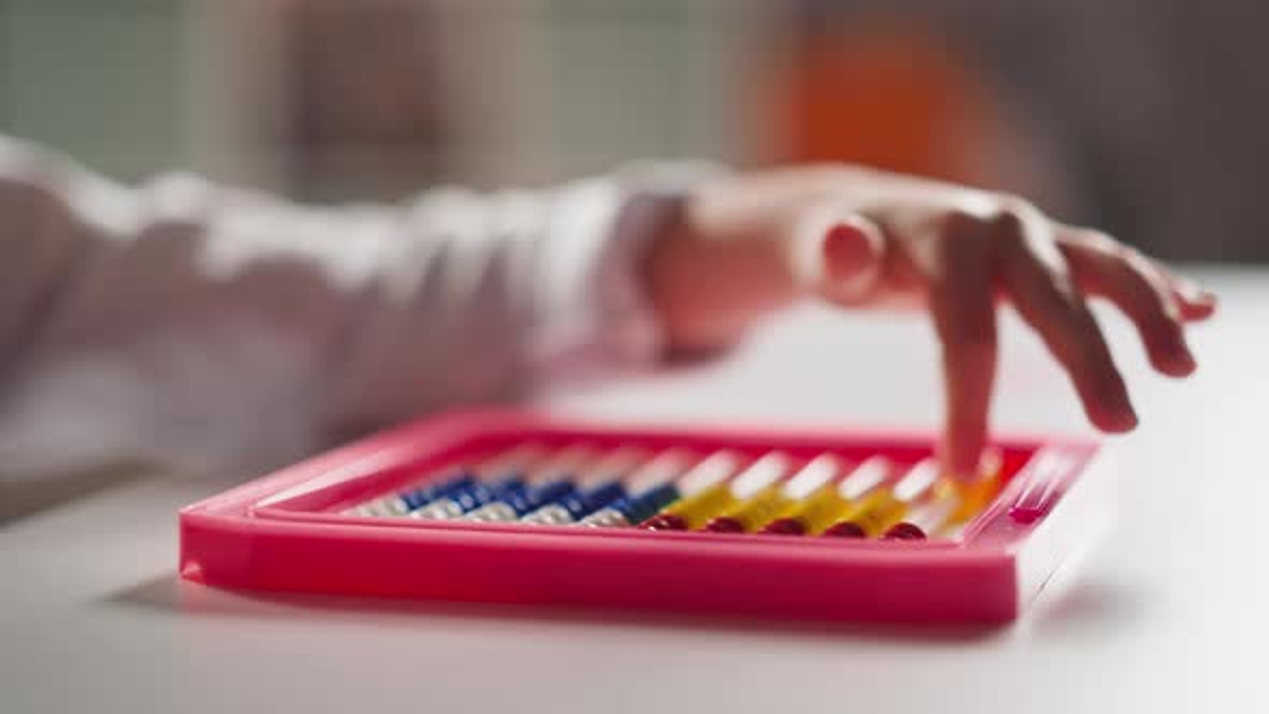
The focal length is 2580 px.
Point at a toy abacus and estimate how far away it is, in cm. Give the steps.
Pixel: (659, 523)
Edge pixels: (181, 517), (1104, 523)
Size in the image = sqrt((1104 - 181)^2 + (523 - 517)^2) = 923 px
Actual size: about 20.0 cm
Depth = focal length * actual size / size in the image = 2580 * 20.0 / 923 = 55.9 cm
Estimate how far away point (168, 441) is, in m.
0.774
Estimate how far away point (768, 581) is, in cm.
52.0
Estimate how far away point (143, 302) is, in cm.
77.3
